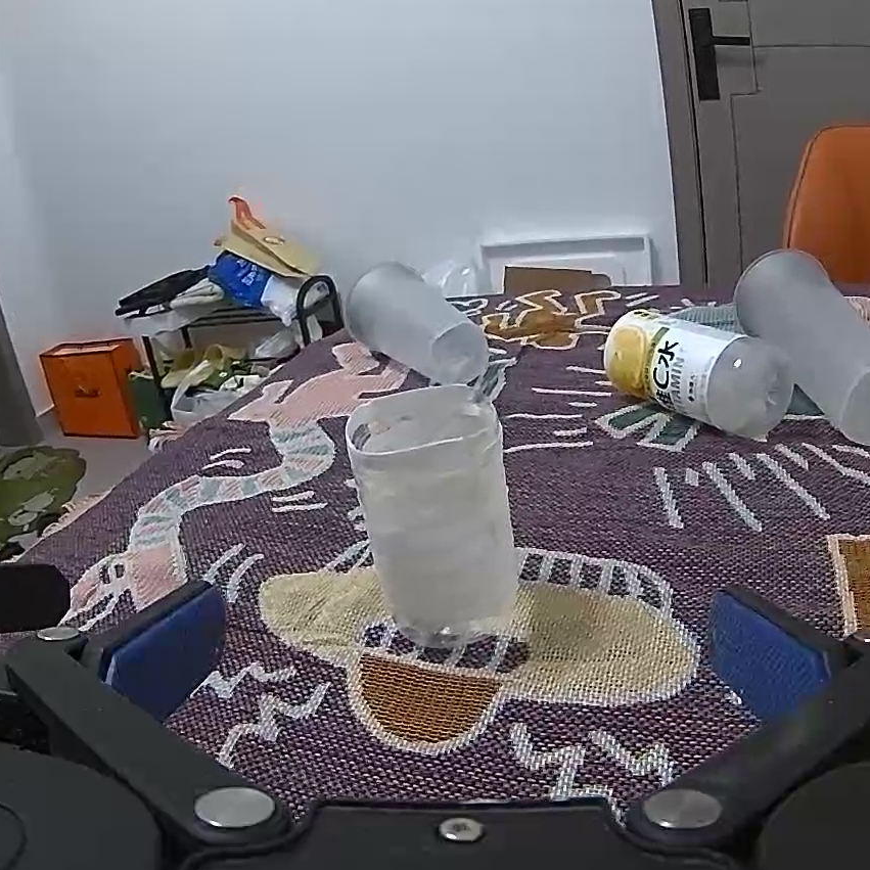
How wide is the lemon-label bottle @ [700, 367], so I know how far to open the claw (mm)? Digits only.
59
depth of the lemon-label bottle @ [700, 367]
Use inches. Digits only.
17.9
